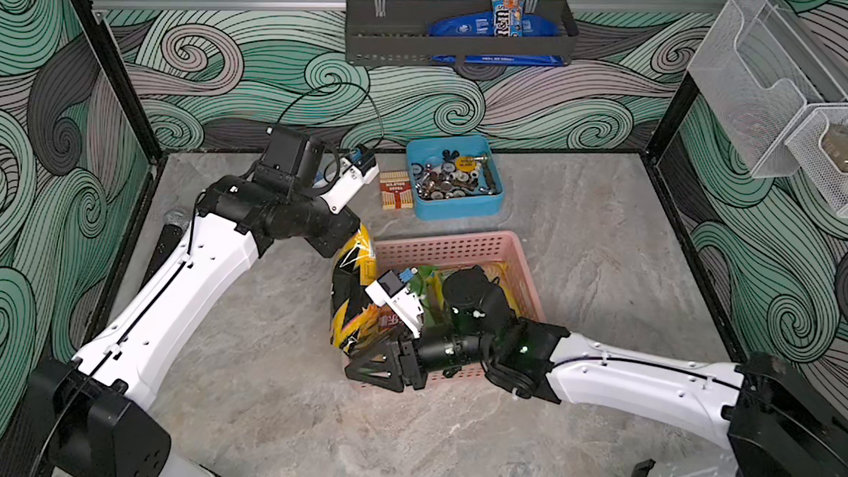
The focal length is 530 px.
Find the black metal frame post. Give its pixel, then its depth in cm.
(94, 33), 100.3 cm
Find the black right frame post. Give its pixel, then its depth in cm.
(675, 103), 115.6 cm
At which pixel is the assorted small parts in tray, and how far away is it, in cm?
(456, 177), 117.3 cm
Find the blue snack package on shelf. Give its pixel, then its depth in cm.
(506, 18), 91.5 cm
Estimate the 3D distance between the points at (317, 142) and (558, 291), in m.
0.62
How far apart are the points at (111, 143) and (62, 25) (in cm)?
25.3
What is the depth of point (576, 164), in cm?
121.5
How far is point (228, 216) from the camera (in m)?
0.53
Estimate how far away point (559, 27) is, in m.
0.96
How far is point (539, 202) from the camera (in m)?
1.14
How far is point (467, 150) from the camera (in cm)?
122.7
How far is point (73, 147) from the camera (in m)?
0.96
